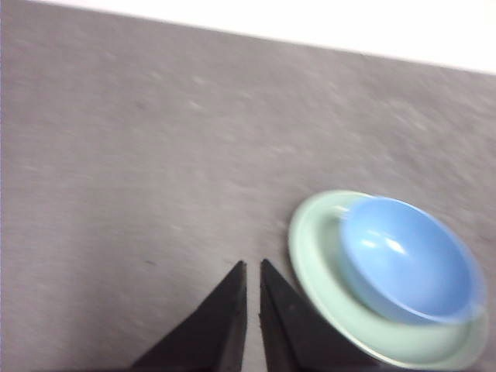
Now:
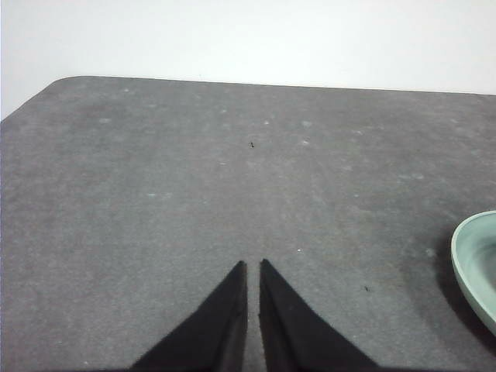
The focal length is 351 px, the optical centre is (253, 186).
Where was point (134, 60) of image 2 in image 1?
out of view
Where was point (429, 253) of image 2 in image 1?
[282, 227]
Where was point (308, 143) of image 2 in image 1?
[196, 106]
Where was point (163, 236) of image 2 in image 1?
[44, 218]
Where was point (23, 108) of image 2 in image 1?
out of view
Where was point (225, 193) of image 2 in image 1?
[109, 166]
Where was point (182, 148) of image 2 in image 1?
[62, 107]
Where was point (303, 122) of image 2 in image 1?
[194, 78]
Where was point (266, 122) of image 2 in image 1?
[157, 75]
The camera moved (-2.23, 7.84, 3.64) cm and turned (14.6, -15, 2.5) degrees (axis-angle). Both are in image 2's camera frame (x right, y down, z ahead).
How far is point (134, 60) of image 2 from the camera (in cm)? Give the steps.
Same point in image 1: out of view, so can't triangulate
Depth by eye ≈ 66.3 cm
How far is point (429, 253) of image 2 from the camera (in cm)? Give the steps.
Same point in image 1: (282, 227)
Lens distortion: small
With the camera's turn undone = (282, 227) rotated by (-14.6, 15, -2.5) degrees = (389, 325)
Parallax in y = 325 - 253 = 72 px
Pixels from centre = 325 - 186 = 139 px
Depth = (focal length × move down - pixels from centre × move ahead) / parallax = (351 × 7.84 - 139 × 3.64) / 72 = (2751.84 - 505.96) / 72 = 2245.88 / 72 = 31.2 cm
